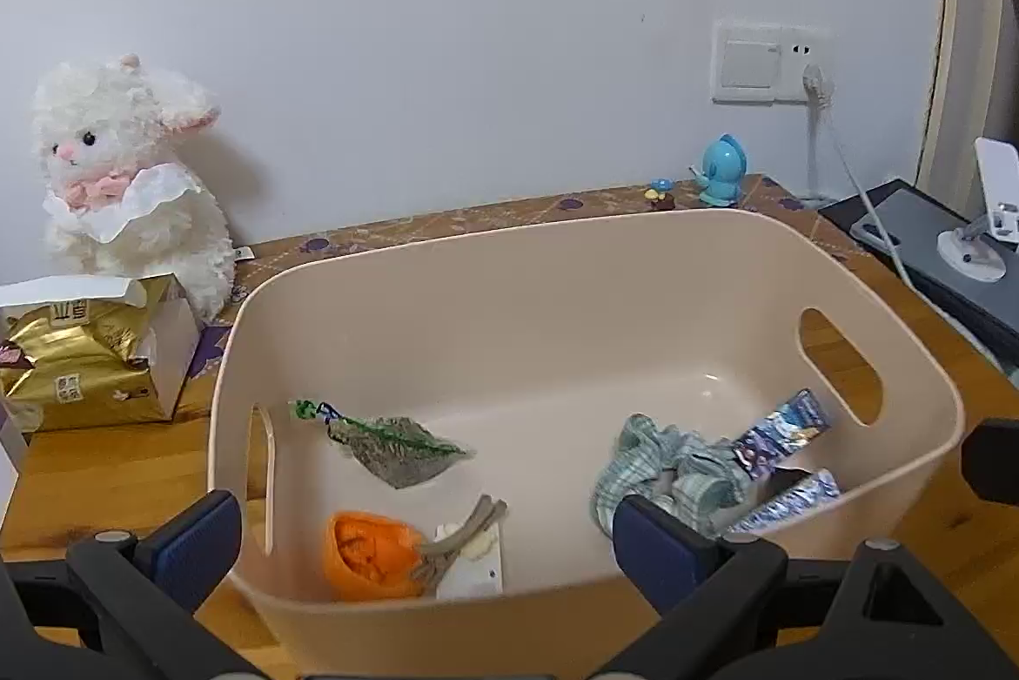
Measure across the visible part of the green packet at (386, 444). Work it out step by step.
Real span ≈ 8.3 cm
Edge pixels: (304, 399), (439, 474)
Span in pixels = sqrt((439 - 304)^2 + (474 - 399)^2) = 154 px
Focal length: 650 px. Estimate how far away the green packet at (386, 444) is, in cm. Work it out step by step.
Distance = focal length * real span / span in pixels = 650 * 8.3 / 154 = 35.0 cm
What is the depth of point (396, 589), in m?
0.271
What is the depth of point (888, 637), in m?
0.058
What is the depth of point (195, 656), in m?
0.065
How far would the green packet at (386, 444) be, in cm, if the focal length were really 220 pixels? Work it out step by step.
Distance = focal length * real span / span in pixels = 220 * 8.3 / 154 = 11.9 cm
